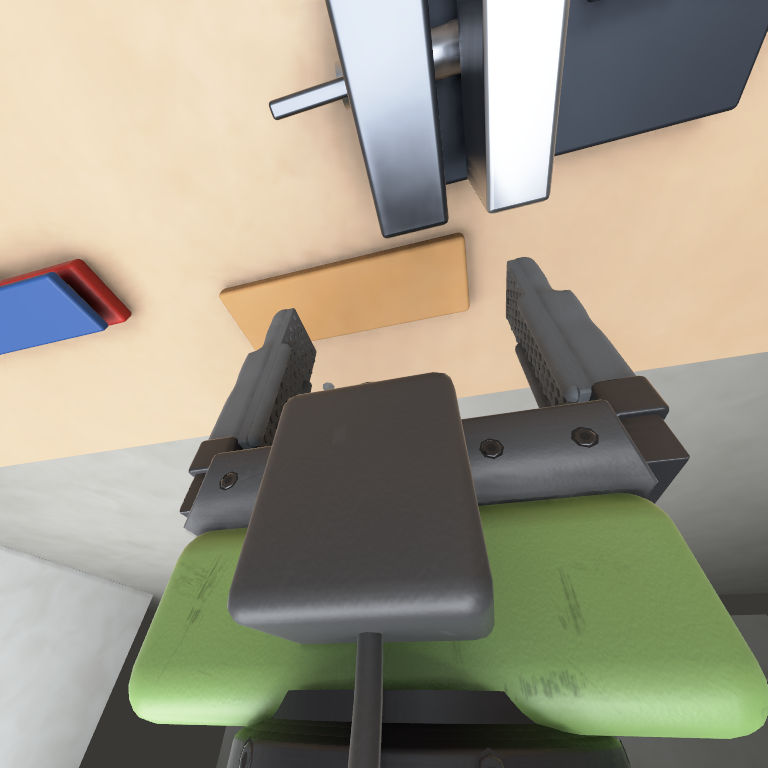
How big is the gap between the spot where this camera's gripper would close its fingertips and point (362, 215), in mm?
144

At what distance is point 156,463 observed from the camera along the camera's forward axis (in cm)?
203.9

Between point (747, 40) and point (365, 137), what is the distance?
8.47 inches

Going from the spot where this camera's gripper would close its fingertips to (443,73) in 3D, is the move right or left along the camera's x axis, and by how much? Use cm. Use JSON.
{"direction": "right", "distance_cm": 2.3}

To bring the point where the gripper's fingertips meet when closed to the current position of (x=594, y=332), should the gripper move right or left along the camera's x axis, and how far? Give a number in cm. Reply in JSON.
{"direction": "right", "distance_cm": 5.4}

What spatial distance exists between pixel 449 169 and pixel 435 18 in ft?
0.22

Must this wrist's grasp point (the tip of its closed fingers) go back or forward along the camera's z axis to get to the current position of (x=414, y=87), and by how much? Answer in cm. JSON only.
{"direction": "back", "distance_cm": 2.6}

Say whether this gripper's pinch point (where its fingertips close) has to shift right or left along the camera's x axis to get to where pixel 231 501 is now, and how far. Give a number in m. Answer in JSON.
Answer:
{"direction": "left", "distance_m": 0.042}

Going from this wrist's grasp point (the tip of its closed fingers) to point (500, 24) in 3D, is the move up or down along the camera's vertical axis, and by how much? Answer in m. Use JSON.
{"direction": "up", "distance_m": 0.086}

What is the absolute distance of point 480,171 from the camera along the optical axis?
0.15 metres

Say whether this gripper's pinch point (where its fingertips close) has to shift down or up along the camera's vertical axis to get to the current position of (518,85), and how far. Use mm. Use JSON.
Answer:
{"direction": "up", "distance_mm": 75}

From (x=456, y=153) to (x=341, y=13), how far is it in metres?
0.11

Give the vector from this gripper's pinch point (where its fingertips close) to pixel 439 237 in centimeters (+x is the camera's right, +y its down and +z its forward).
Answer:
(3.7, -8.4, 11.0)

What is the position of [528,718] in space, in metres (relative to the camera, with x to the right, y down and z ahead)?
(0.019, 0.043, 0.042)

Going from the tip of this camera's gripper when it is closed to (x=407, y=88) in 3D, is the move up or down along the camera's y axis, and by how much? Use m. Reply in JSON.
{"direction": "up", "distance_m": 0.082}

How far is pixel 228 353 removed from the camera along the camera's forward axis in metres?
0.36

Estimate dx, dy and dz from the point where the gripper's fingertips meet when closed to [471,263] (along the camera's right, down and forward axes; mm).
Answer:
(68, -70, 130)

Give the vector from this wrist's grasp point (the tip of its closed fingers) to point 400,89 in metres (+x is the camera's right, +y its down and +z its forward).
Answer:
(-0.001, -0.081, -0.025)

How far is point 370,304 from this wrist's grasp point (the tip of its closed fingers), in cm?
15.0

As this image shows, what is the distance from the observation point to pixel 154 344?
1.158 feet
